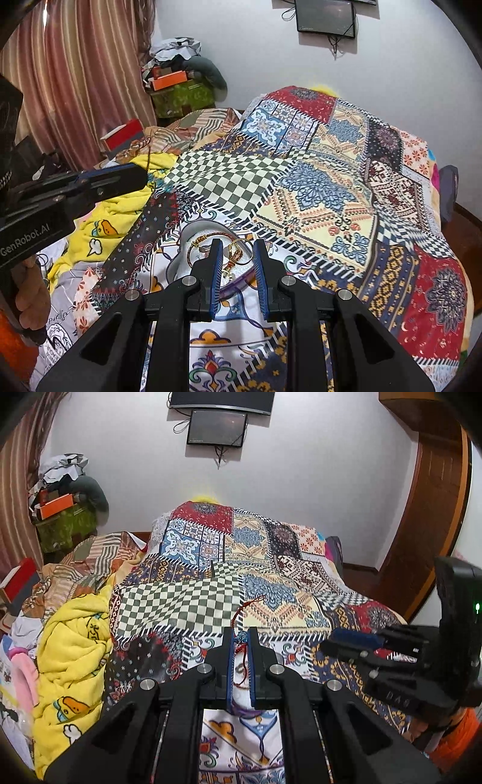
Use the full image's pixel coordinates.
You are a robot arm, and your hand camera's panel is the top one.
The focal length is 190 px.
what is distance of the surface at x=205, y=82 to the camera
140.1 cm.
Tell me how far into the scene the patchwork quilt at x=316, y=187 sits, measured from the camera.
26.1 cm.
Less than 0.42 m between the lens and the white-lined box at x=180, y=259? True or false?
True.
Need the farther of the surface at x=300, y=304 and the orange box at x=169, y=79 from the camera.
The orange box at x=169, y=79.
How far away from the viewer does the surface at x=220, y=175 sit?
29.7 cm.
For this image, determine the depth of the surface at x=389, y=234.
20.2 cm.
